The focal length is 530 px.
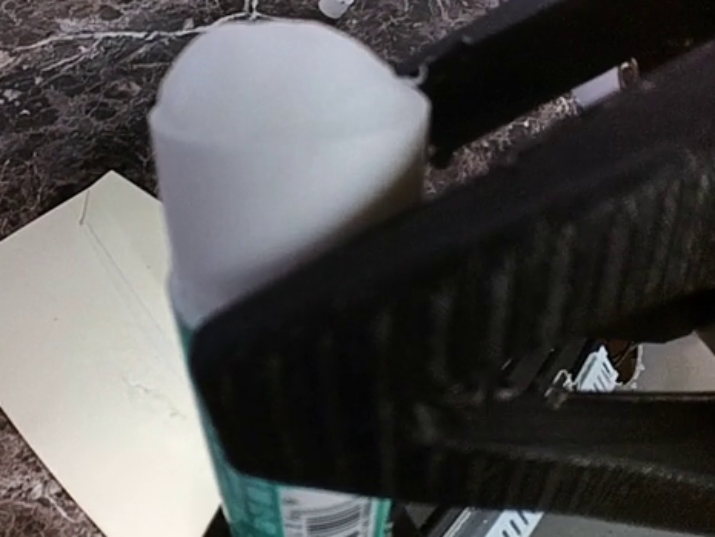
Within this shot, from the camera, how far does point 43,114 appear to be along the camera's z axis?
26.5cm

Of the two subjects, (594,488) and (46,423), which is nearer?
(594,488)

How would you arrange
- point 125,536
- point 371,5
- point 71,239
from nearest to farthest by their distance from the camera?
point 125,536
point 71,239
point 371,5

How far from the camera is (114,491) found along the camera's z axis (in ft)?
0.754

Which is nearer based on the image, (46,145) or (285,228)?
(285,228)

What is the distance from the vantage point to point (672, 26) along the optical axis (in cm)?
5.3

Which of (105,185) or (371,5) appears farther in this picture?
(371,5)

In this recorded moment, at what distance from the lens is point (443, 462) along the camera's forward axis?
1.46 inches

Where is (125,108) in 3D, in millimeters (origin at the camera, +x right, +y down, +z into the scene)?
(-144, -99, 297)

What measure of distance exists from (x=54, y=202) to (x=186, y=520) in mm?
188

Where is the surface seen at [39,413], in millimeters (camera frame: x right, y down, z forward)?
(-155, 75, 221)

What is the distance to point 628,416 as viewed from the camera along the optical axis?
0.147 feet

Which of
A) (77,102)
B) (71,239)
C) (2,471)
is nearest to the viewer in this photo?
(2,471)

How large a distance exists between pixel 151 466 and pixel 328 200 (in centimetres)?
25.3

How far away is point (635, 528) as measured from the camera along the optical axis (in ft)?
1.442

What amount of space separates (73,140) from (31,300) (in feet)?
0.328

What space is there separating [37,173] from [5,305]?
0.260ft

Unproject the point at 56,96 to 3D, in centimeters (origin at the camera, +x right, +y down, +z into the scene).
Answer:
(-18.2, -10.4, 27.2)

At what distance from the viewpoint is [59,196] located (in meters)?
0.260

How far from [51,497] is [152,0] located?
333 millimetres

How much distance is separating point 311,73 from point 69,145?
290 mm

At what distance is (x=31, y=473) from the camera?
0.212 m

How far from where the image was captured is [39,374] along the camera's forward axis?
0.226 m
